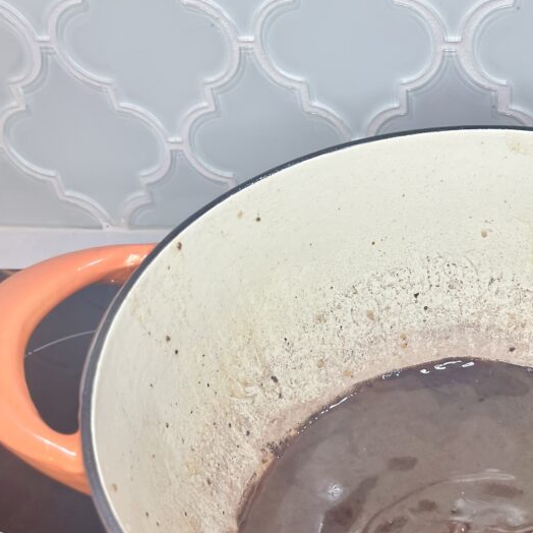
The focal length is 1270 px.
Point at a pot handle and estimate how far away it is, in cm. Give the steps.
Pixel: (8, 353)
Opposite edges: (6, 447), (58, 256)
Span in the image = √((58 - 6)² + (447 - 256)²) = 198 px
Actual span ≈ 7.1 cm
Depth = focal length × actual span / span in the image = 1270 × 7.1 / 198 = 45.5 cm
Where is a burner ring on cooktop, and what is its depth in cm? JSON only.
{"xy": [30, 474], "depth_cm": 56.3}
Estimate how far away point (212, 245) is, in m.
0.523
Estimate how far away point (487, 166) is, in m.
0.554
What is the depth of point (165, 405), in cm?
51.9
